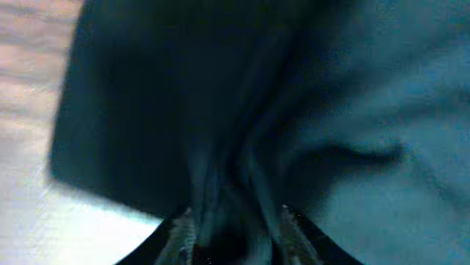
What's the distance from the claw tips to the shirt near (x=352, y=96)? Report lengths in meters. -> ~0.079 m
